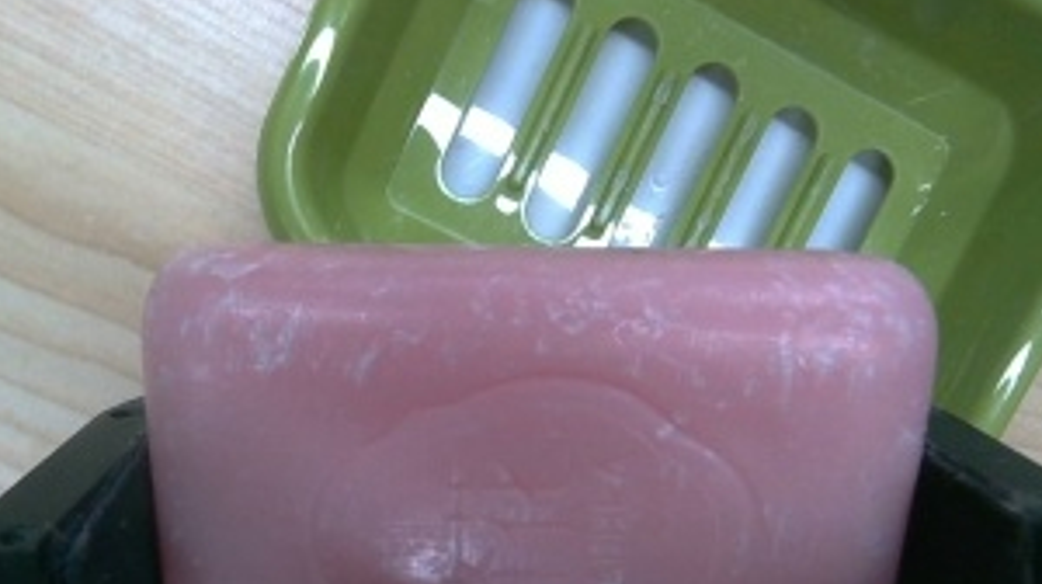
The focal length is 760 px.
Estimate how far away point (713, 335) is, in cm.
6.5
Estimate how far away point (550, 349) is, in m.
0.065
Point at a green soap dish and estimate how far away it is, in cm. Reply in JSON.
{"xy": [908, 123], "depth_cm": 14.2}
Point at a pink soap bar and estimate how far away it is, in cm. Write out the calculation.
Position in the image: (536, 464)
Opposite edges: (158, 491), (911, 491)
Span in pixels = 911 - 158 = 753 px
Physical span ≈ 7.2 cm
Distance = focal length * physical span / span in pixels = 760 * 7.2 / 753 = 7.3 cm
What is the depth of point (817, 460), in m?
0.068
